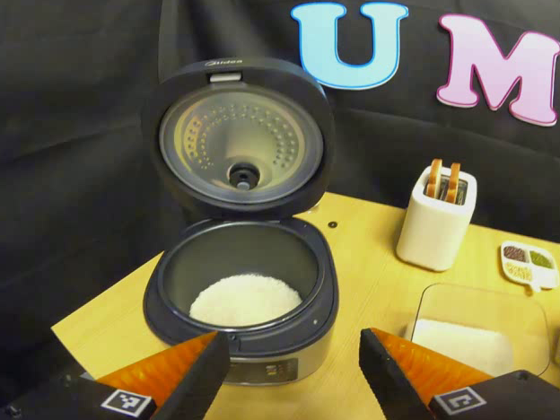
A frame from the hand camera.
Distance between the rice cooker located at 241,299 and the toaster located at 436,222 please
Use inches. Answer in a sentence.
The Euclidean distance from the rice cooker located at 241,299 to the toaster located at 436,222 measures 13.9 inches.
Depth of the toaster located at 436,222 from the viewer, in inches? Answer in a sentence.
Looking through the camera, the toaster located at 436,222 is about 17.5 inches away.
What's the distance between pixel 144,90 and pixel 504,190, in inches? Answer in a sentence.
The direct distance between pixel 144,90 and pixel 504,190 works out to 45.9 inches.
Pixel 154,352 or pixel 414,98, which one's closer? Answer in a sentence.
Of pixel 414,98 and pixel 154,352, the camera is closer to pixel 154,352.
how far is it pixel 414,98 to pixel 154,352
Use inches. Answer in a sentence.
The direct distance between pixel 414,98 and pixel 154,352 works out to 32.5 inches.
